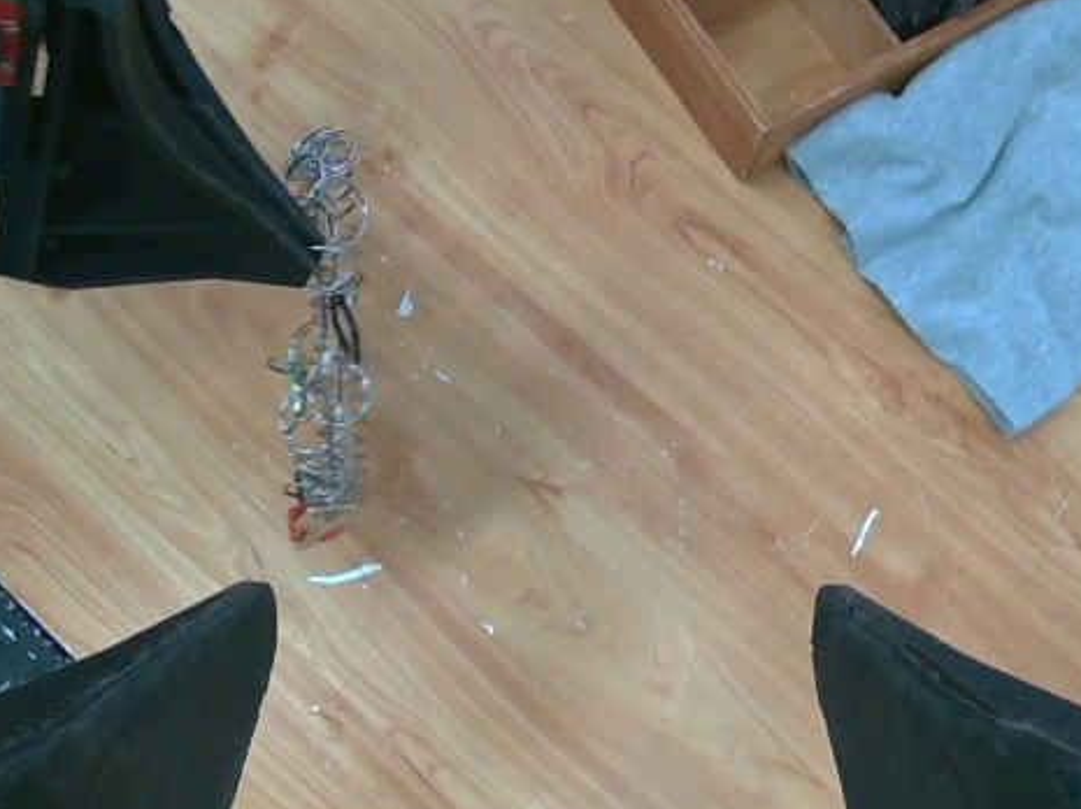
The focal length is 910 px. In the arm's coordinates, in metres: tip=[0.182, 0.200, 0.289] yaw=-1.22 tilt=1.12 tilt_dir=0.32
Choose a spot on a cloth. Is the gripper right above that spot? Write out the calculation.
Cloth: pixel (1012, 198)
Going straight down, the gripper lands at: (523, 682)
Error right in the picture ≈ 0.241 m
Error up in the picture ≈ 0.236 m
Picture right, in the arm's axes = (cos(yaw), sin(yaw)) = (cos(-1.22), sin(-1.22)) = (0.344, -0.939)
Picture up, in the arm's axes = (-sin(yaw), cos(yaw)) = (0.939, 0.344)
Move = error right × picture right + error up × picture up = 0.241 × (0.344, -0.939) + 0.236 × (0.939, 0.344) = (0.305, -0.145) m
Target = tip + move = (0.182, 0.200) + (0.305, -0.145) = (0.487, 0.055) m
Distance to move = √(0.305² + (-0.145)²) = 0.338 m
Lined up (within 0.02 m)? 0.338 ≥ 0.02, so no
